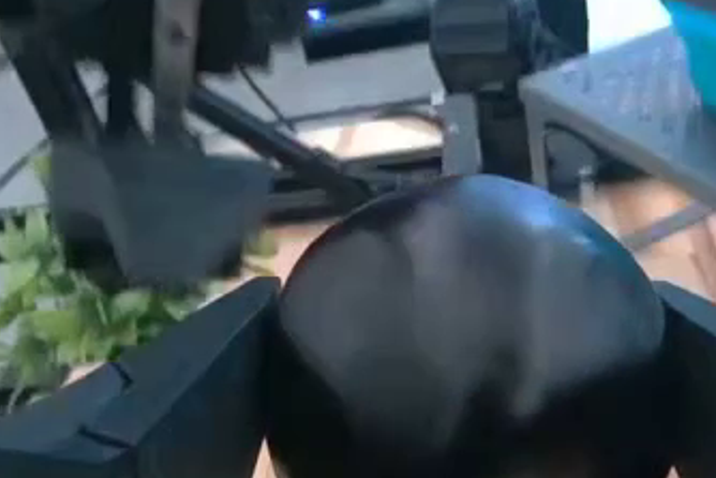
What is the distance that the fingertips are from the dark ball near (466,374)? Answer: approx 2.9 centimetres
